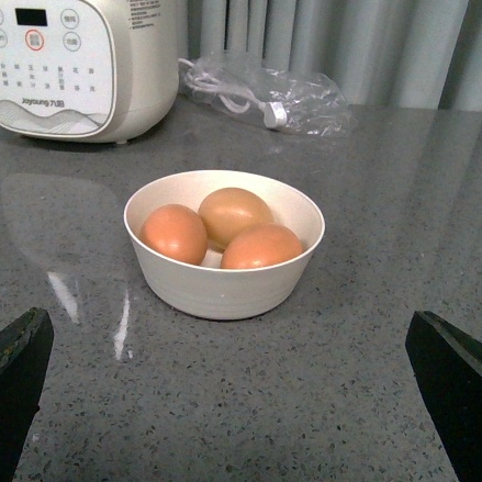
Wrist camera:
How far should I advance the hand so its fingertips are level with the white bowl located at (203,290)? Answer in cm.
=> 10.4
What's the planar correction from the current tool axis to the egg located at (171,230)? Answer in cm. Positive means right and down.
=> (-1.7, 6.3)
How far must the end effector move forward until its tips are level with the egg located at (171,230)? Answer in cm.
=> 14.7
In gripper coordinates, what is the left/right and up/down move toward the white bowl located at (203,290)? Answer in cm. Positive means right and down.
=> (0.1, 7.4)
